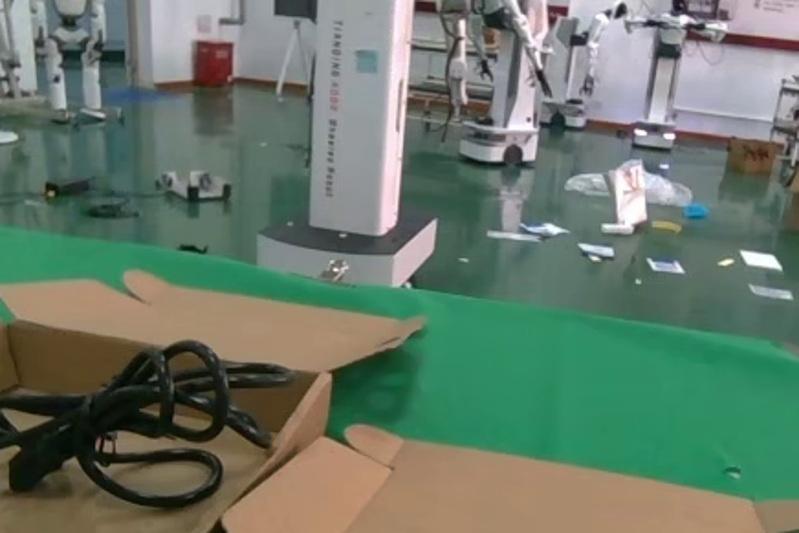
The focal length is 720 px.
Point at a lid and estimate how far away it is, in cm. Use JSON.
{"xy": [246, 328], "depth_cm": 63.0}
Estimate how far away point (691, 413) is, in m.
0.593
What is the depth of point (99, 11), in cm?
533.9
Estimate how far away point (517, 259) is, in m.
3.487
